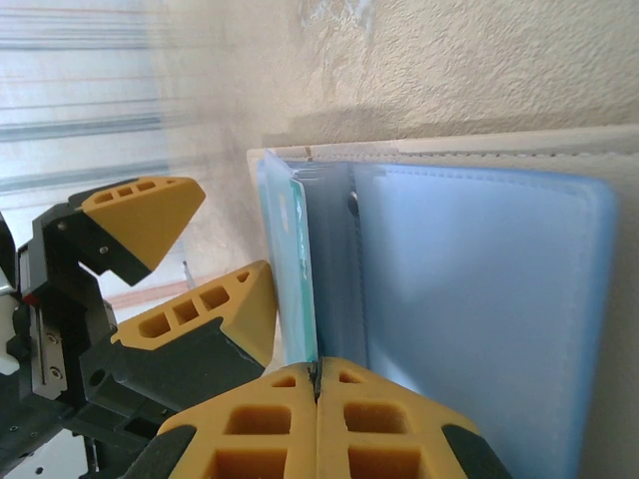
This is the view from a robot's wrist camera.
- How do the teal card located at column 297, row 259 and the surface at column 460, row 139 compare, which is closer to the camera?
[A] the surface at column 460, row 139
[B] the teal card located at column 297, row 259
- A
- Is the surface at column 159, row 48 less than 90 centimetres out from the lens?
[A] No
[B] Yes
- B
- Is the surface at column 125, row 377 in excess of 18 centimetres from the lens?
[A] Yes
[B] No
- B
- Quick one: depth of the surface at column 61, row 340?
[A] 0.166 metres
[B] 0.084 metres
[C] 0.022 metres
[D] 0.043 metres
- A
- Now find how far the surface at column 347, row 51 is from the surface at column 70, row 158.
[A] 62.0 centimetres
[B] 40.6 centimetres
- A
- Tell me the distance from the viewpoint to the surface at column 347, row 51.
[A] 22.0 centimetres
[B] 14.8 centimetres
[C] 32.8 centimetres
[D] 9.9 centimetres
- D
